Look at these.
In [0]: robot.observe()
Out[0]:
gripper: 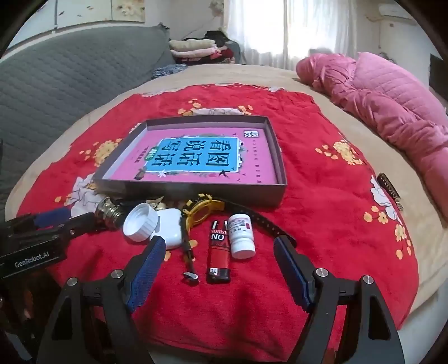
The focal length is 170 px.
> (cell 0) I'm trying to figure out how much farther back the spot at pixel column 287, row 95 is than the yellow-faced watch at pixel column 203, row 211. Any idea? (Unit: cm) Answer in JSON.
{"value_cm": 32.4}
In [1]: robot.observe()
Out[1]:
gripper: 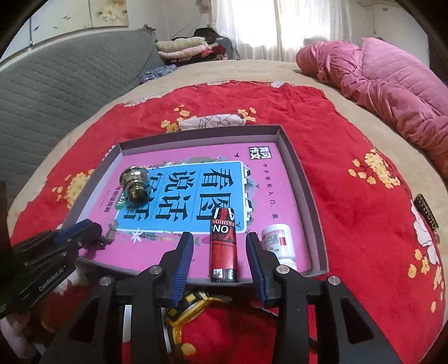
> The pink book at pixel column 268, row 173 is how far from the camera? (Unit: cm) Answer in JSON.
{"value_cm": 21.7}
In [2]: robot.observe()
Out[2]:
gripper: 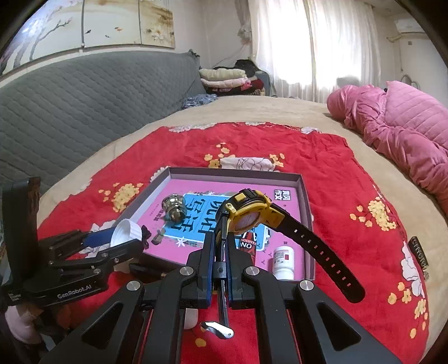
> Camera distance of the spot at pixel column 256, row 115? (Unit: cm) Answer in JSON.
{"value_cm": 87.6}
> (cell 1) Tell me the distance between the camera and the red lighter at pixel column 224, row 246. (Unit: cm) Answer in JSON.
{"value_cm": 14.6}
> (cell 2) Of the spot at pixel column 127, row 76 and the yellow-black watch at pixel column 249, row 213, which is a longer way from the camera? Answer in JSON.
{"value": "spot at pixel column 127, row 76"}
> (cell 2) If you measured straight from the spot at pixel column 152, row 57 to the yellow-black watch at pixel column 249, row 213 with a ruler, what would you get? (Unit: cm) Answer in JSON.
{"value_cm": 139.9}
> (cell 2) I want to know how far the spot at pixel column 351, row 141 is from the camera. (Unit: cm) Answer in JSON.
{"value_cm": 55.1}
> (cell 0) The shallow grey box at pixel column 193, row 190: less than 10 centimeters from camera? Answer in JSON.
{"value": false}
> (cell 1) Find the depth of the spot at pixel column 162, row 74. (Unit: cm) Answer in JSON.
{"value_cm": 107.9}
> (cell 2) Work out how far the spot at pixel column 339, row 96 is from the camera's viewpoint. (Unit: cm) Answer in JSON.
{"value_cm": 71.7}
